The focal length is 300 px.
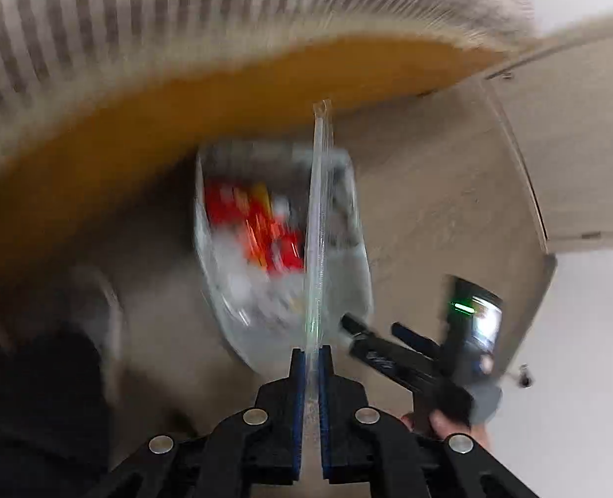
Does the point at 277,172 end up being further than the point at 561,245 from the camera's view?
No

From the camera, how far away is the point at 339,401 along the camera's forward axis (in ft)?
0.276

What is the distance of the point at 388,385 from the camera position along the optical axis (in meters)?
0.690

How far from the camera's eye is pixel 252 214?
0.497 meters

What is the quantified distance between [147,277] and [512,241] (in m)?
1.250

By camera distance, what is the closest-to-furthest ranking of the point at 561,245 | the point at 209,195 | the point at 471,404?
the point at 471,404 → the point at 209,195 → the point at 561,245

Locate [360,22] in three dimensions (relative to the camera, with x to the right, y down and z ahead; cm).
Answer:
(3.9, -17.3, 18.1)

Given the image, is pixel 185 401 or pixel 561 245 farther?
pixel 561 245

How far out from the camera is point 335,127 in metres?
0.711

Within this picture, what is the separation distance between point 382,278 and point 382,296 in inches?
1.68

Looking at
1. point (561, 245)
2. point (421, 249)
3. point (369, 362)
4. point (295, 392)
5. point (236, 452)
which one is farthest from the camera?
point (561, 245)

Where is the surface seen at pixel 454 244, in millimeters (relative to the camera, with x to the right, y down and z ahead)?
(450, -21, 853)

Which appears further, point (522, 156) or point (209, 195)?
point (522, 156)

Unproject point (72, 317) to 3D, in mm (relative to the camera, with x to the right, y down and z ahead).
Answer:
(-375, 97, 372)

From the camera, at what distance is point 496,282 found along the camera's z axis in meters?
0.947

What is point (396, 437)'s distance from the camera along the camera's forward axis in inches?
2.41

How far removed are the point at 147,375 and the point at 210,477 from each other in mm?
518

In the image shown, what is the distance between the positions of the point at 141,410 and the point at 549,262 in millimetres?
1674

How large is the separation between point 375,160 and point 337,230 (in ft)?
1.240

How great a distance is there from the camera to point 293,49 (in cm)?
19.6

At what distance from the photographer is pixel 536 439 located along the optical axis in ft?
1.743

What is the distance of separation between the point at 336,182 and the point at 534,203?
124.2 cm

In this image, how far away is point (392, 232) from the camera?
2.448ft
